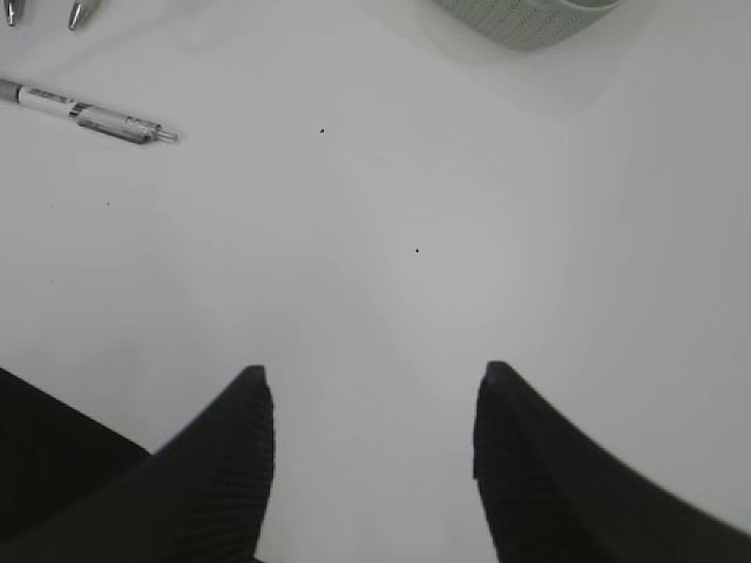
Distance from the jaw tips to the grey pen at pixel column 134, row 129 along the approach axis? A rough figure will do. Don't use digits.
two hundred seventy-five millimetres

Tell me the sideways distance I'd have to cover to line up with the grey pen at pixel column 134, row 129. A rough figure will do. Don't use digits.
one hundred forty-six millimetres left

